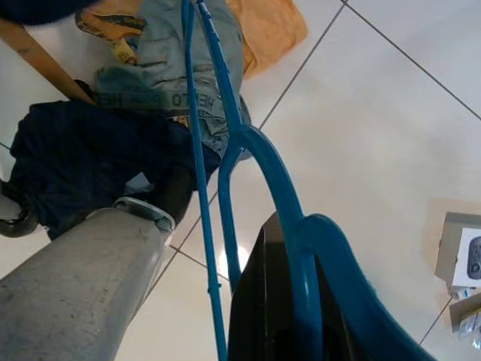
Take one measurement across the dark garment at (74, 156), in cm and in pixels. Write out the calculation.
True size ~ 25.1 cm
Edges: (13, 185), (159, 118)
Size in the image = sqrt((159 - 13)**2 + (185 - 118)**2) = 161 px
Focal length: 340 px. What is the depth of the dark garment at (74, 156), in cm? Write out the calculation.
Depth = focal length * true size / size in the image = 340 * 25.1 / 161 = 53.0 cm
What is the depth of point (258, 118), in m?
0.653
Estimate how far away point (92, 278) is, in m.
0.185
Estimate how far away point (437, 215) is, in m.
0.741
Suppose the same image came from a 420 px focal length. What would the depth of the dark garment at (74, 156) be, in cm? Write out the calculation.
Depth = focal length * true size / size in the image = 420 * 25.1 / 161 = 65.5 cm
